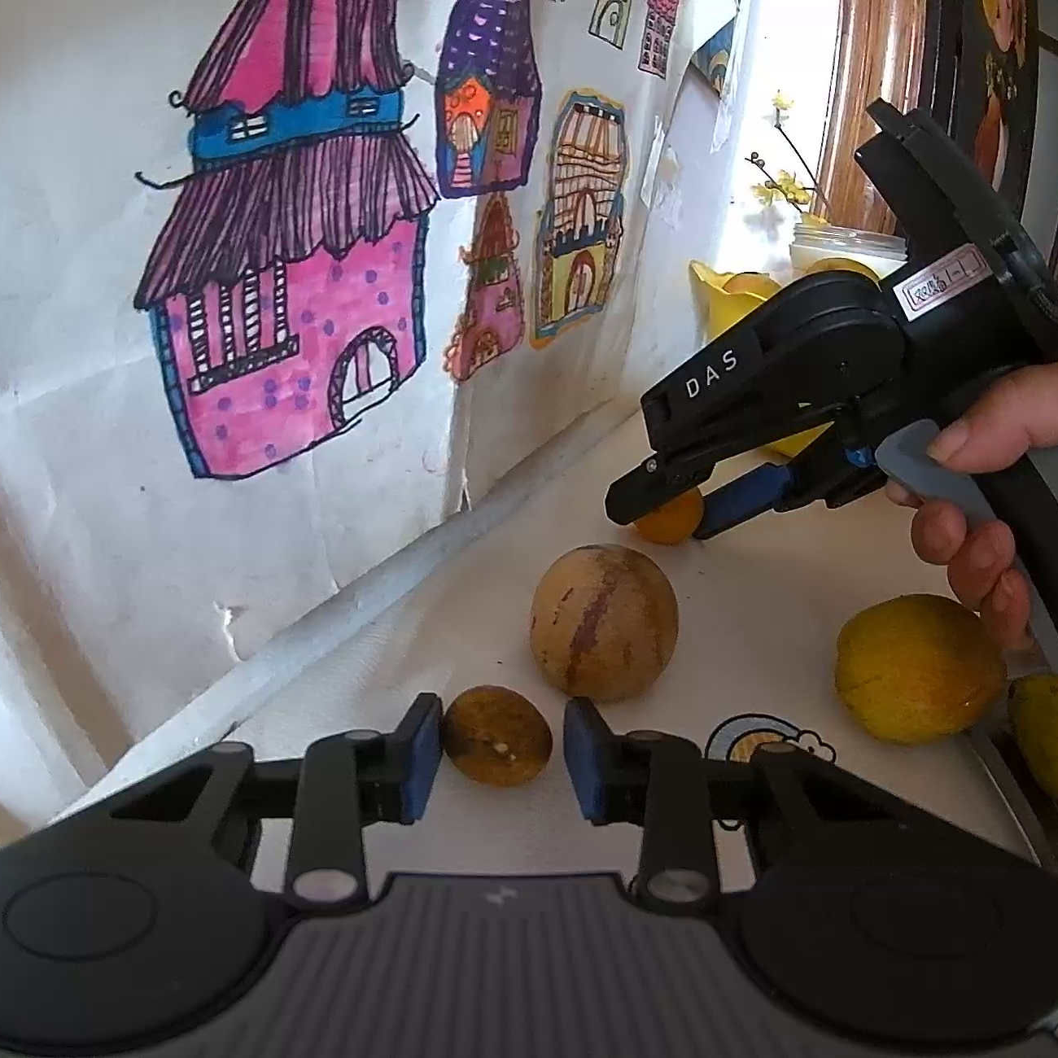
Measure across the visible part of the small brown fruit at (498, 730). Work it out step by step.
Actual size ≈ 2.7 cm
Edges: (498, 686), (498, 788)
Apparent size = 788 − 686 = 102 px
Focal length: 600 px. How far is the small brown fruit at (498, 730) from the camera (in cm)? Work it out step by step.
Depth = focal length × actual size ÷ apparent size = 600 × 2.7 ÷ 102 = 15.9 cm
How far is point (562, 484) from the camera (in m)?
0.291
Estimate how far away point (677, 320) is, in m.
0.384
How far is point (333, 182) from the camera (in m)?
0.106
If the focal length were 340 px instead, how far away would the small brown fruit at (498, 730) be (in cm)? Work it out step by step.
Depth = focal length × actual size ÷ apparent size = 340 × 2.7 ÷ 102 = 9.0 cm
